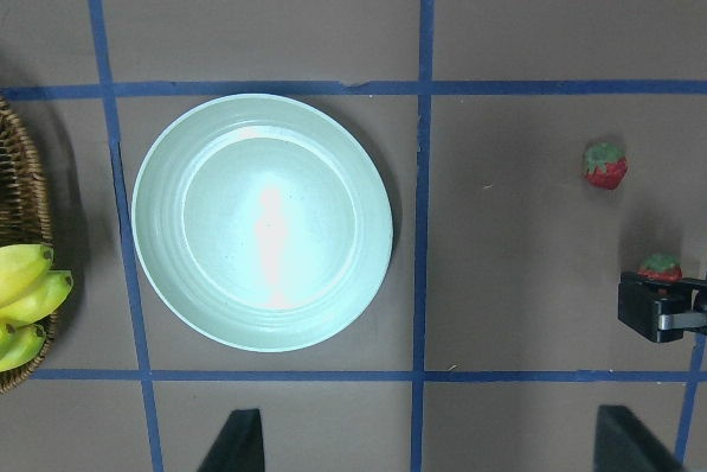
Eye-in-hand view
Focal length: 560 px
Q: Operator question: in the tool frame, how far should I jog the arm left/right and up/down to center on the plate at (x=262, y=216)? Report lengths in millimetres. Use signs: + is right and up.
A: (-117, 32)
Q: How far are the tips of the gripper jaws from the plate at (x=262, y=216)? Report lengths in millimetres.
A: 312
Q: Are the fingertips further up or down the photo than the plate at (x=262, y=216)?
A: down
